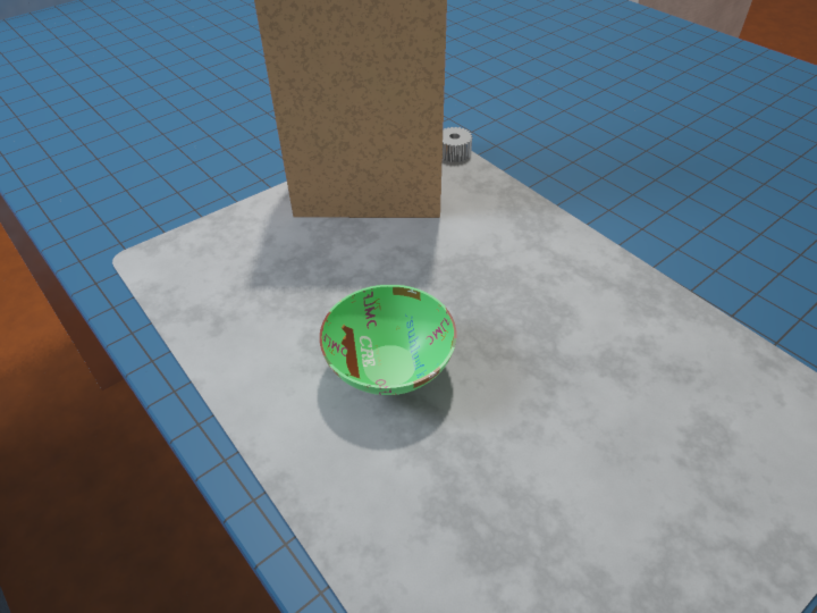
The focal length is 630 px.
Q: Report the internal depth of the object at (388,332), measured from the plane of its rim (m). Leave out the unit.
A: 0.040
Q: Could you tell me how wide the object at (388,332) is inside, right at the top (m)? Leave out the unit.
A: 0.100
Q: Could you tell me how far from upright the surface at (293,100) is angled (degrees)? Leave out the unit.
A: 0
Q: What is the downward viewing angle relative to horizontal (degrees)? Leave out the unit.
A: 46
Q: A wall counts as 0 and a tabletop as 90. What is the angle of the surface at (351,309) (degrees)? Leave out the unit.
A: 24
